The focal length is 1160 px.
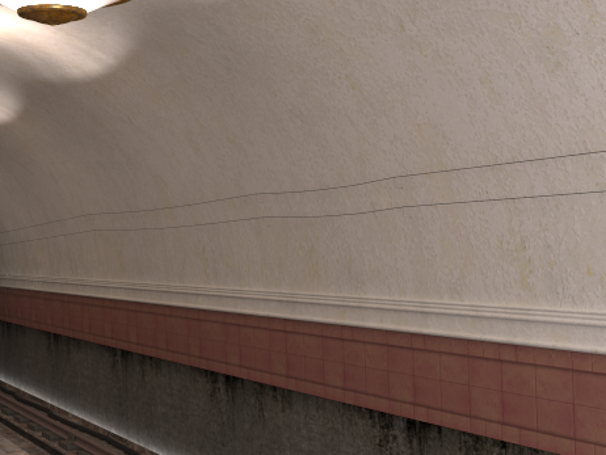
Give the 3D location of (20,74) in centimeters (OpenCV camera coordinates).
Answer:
(-327, -179, 1385)

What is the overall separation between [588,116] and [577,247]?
891 mm

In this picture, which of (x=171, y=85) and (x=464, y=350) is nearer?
(x=464, y=350)

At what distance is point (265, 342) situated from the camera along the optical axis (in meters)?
11.6

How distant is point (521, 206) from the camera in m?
7.48

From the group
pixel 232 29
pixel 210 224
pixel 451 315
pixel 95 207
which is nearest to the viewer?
pixel 451 315

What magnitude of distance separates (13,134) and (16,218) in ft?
13.8

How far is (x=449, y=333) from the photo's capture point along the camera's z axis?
332 inches

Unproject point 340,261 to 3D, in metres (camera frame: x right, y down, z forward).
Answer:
(0.32, 0.29, 10.01)

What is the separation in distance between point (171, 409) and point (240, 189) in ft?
13.8

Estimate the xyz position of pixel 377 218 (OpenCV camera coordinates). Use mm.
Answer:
(594, -73, 9270)

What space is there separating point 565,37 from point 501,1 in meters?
0.46

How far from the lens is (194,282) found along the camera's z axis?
13422 mm

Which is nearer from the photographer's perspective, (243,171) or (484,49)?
(484,49)

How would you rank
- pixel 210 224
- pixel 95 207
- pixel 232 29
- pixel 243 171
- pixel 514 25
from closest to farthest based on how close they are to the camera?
1. pixel 514 25
2. pixel 232 29
3. pixel 243 171
4. pixel 210 224
5. pixel 95 207

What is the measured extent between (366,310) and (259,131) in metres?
2.01

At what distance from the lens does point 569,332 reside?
7.18 metres

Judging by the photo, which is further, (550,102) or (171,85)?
(171,85)

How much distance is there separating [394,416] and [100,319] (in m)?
8.48

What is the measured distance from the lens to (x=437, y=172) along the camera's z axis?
27.1ft

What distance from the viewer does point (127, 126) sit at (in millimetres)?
13247

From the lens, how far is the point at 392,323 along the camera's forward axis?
924cm

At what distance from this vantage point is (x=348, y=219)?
9726 millimetres
